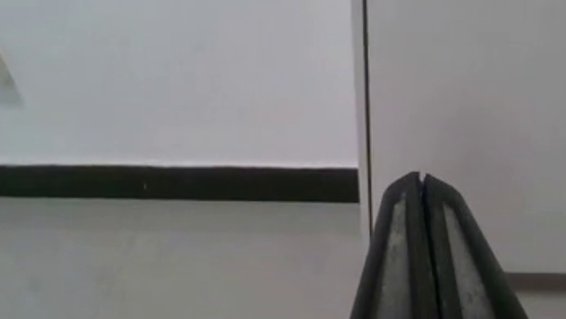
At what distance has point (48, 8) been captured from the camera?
0.665m

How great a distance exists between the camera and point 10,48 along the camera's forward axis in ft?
2.308

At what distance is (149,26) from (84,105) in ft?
0.496

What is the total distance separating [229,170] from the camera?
746 mm

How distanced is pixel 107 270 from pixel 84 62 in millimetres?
259

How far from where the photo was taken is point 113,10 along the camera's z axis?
2.139 feet

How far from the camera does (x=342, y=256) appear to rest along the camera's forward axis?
0.681 meters

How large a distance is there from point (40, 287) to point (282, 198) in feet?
1.065

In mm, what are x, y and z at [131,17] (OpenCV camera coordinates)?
(-166, -157, 653)

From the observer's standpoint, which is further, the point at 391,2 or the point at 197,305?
the point at 197,305

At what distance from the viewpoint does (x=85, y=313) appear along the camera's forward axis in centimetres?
67.9

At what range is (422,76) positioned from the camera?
386 millimetres

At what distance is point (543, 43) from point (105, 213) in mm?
630

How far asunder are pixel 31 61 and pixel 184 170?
215 mm

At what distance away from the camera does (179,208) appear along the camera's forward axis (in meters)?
0.777

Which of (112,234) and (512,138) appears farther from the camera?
(112,234)

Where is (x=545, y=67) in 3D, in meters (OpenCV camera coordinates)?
(0.188, -0.067, 0.366)

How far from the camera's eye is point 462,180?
1.442 ft

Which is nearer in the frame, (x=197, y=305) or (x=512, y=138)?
(x=512, y=138)

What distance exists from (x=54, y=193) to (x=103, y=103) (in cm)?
17.7

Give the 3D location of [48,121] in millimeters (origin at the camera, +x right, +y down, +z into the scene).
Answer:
(-300, -45, 759)
